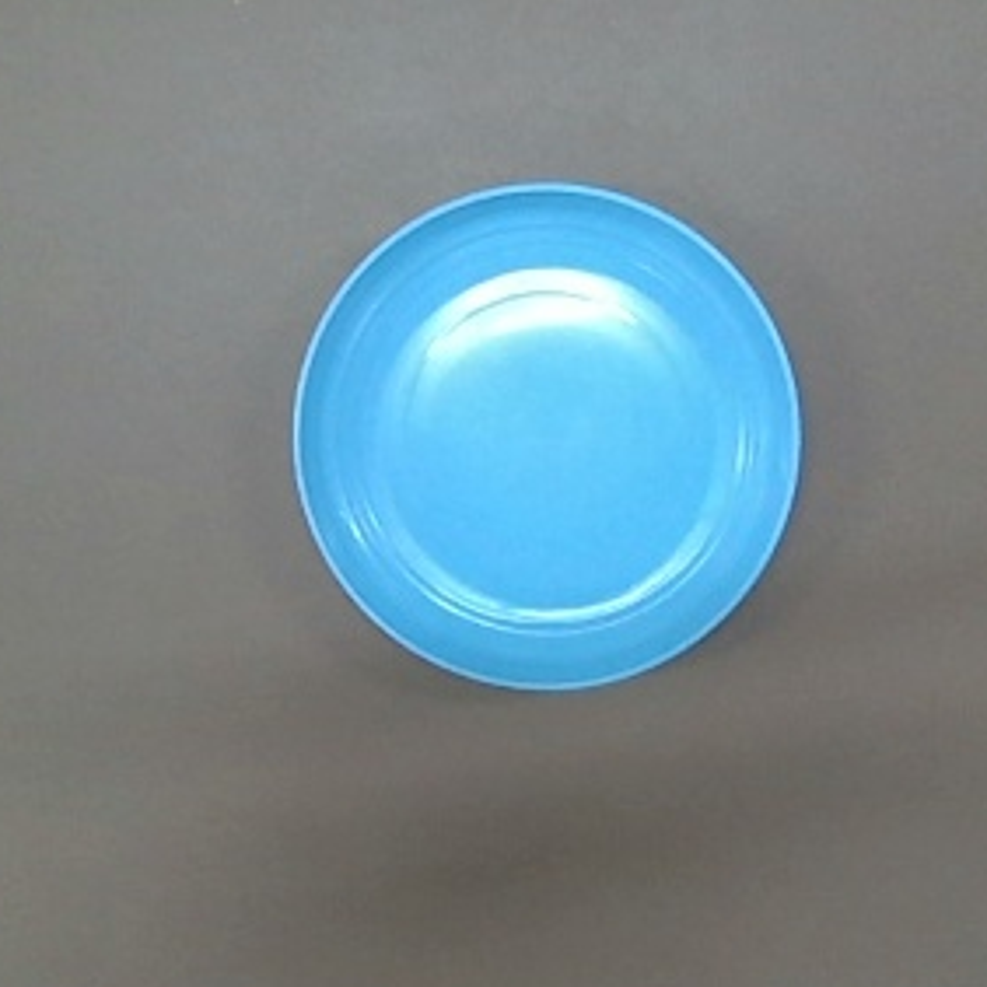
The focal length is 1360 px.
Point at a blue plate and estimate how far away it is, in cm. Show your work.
Pixel: (544, 432)
Endpoints: (370, 260), (724, 614)
Apparent span = sqrt((724 - 370)**2 + (614 - 260)**2) = 501 px
True span ~ 19.6 cm
Distance = focal length * true span / apparent span = 1360 * 19.6 / 501 = 53.2 cm
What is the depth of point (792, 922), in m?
0.585
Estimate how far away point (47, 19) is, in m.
0.524
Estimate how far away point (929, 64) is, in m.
0.534
